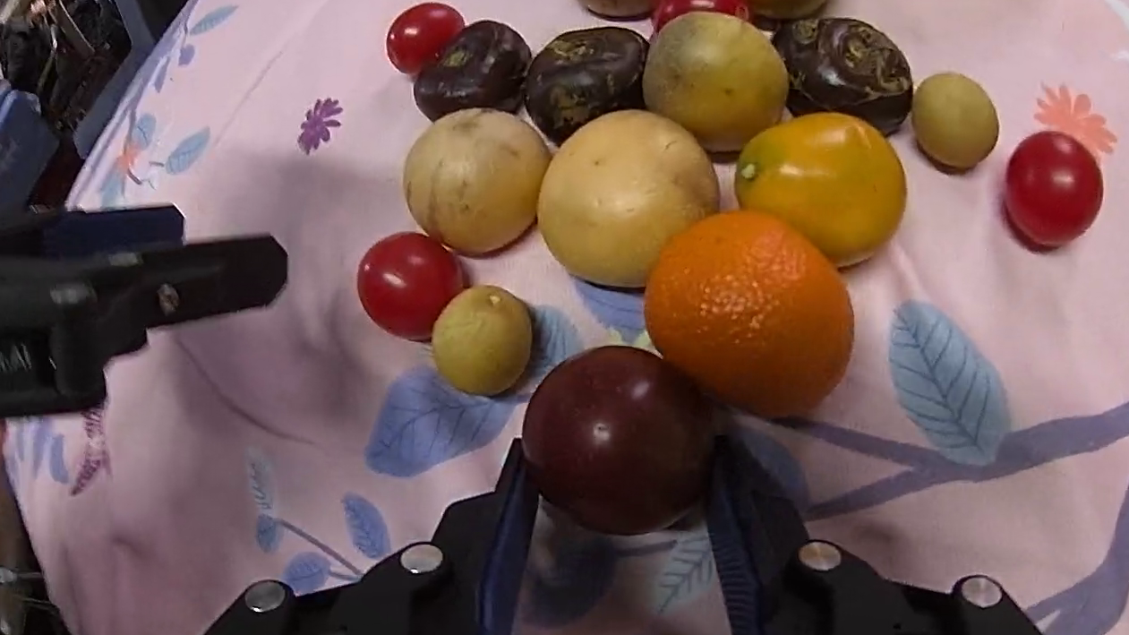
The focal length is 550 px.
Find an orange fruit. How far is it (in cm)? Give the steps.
Pixel: (747, 309)
Edge pixels: (665, 245), (842, 378)
Apparent size = √((842 - 665)² + (378 - 245)²) = 221 px
Real size ≈ 4.4 cm
Distance from the camera = focal length × real size / apparent size = 550 × 4.4 / 221 = 11.0 cm
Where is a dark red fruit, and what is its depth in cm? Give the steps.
Pixel: (618, 434)
Edge pixels: (523, 427), (711, 452)
Apparent size = √((711 - 523)² + (452 - 427)²) = 190 px
Real size ≈ 3.7 cm
Distance from the camera = focal length × real size / apparent size = 550 × 3.7 / 190 = 10.7 cm
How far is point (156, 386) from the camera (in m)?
0.171
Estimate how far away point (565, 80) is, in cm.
14.7
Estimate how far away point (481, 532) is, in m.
0.085
